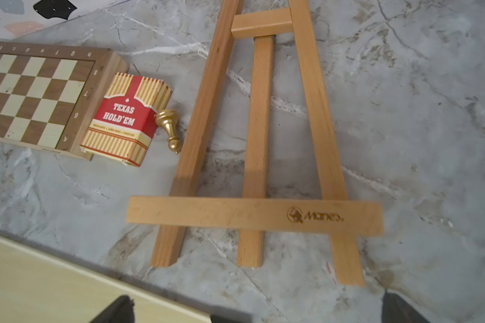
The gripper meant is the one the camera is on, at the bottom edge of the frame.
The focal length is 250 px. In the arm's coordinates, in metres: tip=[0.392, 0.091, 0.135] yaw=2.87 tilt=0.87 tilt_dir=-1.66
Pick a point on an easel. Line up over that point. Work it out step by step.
Easel: pixel (256, 159)
Spot straight below the gripper: (291, 290)
Offset right in the picture: about -0.025 m
Offset up in the picture: about 0.101 m
Picture right, in the arm's axes = (cos(yaw), sin(yaw)) = (cos(2.87), sin(2.87)) = (-0.963, 0.268)
Picture up, in the arm's axes = (-sin(yaw), cos(yaw)) = (-0.268, -0.963)
Move = offset right * picture right + offset up * picture up = -0.025 * (-0.963, 0.268) + 0.101 * (-0.268, -0.963) = (-0.003, -0.104) m
Target = tip + move = (0.392, 0.091) + (-0.003, -0.104) = (0.389, -0.013) m
Length of the move = sqrt((-0.003)^2 + (-0.104)^2) = 0.104 m
Lined up to begin with (within 0.02 m)? 0.104 >= 0.02, so no
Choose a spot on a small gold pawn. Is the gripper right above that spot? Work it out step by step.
Small gold pawn: pixel (168, 128)
Spot straight below the gripper: (291, 290)
Offset right in the picture: about -0.118 m
Offset up in the picture: about 0.140 m
Picture right, in the arm's axes = (cos(yaw), sin(yaw)) = (cos(2.87), sin(2.87)) = (-0.963, 0.268)
Picture up, in the arm's axes = (-sin(yaw), cos(yaw)) = (-0.268, -0.963)
Move = offset right * picture right + offset up * picture up = -0.118 * (-0.963, 0.268) + 0.140 * (-0.268, -0.963) = (0.076, -0.166) m
Target = tip + move = (0.392, 0.091) + (0.076, -0.166) = (0.468, -0.075) m
Length of the move = sqrt(0.076^2 + (-0.166)^2) = 0.183 m
Lined up (within 0.02 m)? 0.183 >= 0.02, so no
